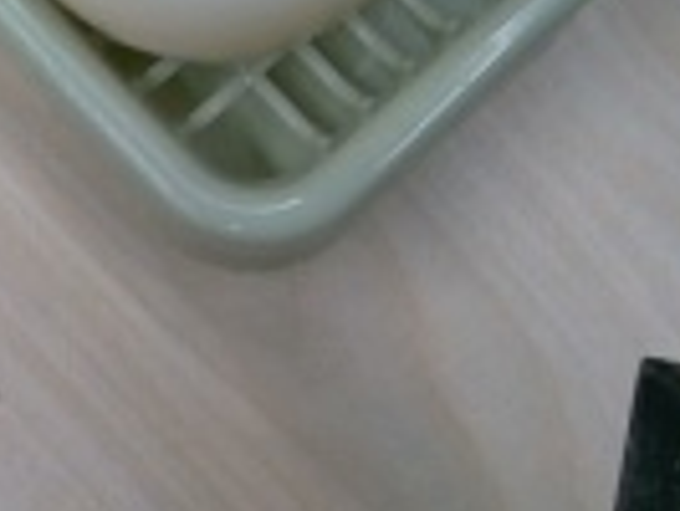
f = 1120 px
- Checking: how far is the spot at 605,452 from my camera right now?
- The depth is 19.7 centimetres.
- Where along the depth axis is the spot at 293,431, counting from the camera?
- It's roughly 19.1 centimetres from the lens.
- Give the depth of the spot at 605,283 relative to the camera.
- Its depth is about 19.8 centimetres.
- camera to the spot at 524,293 distance pls
- 19.6 centimetres from the camera.
